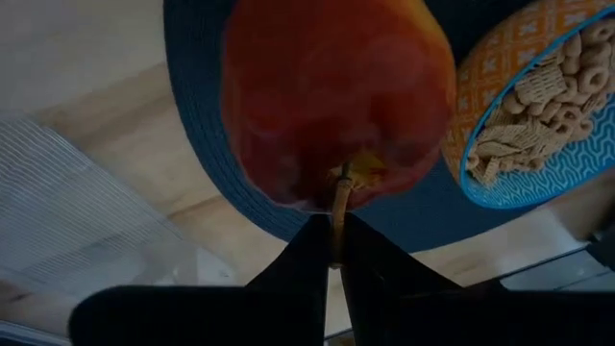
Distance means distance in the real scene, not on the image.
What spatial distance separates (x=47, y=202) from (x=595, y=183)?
18.62 inches

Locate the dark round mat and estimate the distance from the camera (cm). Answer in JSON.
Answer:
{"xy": [207, 115], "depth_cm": 16.8}

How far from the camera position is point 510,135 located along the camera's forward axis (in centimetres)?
16.5

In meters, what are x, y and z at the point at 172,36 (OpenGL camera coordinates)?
(-0.061, 0.062, -0.138)

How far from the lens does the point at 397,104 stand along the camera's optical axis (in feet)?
0.255

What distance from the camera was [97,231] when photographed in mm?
206

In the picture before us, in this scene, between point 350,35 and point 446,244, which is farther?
point 446,244

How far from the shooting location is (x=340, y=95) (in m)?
0.076

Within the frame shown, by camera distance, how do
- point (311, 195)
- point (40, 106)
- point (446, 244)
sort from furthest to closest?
1. point (446, 244)
2. point (40, 106)
3. point (311, 195)

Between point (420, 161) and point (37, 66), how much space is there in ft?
0.535

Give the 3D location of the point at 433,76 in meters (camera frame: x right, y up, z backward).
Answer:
(0.031, 0.025, -0.078)

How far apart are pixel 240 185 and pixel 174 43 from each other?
0.096 metres

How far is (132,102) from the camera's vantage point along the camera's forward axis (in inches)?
6.08

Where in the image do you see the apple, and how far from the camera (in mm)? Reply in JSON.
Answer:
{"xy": [336, 96], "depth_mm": 76}

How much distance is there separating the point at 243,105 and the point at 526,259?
0.482 meters

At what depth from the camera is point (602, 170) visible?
183 millimetres

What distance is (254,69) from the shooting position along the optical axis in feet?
0.261

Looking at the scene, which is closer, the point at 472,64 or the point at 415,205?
the point at 472,64

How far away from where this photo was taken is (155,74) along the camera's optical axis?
0.486 feet
